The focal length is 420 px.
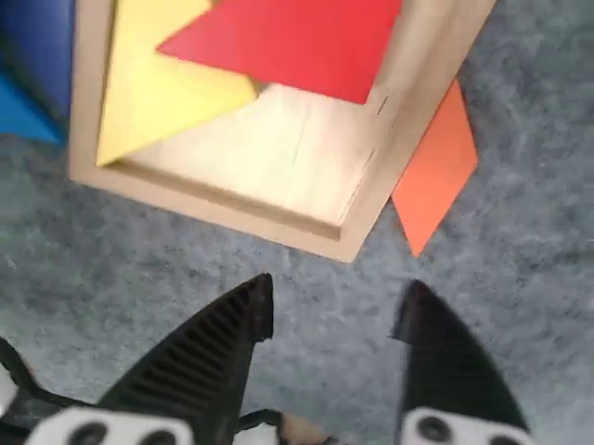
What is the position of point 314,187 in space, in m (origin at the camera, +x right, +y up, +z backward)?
(0.009, 0.013, -0.181)

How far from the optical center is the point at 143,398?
0.262ft

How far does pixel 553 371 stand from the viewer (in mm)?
240

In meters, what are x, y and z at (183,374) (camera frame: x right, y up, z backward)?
(-0.023, -0.032, -0.088)

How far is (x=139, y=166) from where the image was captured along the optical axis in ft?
0.59

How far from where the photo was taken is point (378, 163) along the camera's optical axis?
16.8cm

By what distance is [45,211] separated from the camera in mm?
196

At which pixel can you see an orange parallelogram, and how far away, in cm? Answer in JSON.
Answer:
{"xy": [436, 171], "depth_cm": 16.8}

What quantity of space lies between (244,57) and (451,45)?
0.07m

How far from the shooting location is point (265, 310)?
0.11m

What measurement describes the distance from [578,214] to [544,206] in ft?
0.06

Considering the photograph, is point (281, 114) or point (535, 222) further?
point (535, 222)

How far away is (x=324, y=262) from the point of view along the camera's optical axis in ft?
0.67

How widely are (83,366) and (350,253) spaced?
0.589ft

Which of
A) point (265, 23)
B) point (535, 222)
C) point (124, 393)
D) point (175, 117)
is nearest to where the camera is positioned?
point (124, 393)

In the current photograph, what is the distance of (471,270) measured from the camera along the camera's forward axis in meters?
0.20

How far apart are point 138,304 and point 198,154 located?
0.10m

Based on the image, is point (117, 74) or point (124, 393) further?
point (117, 74)
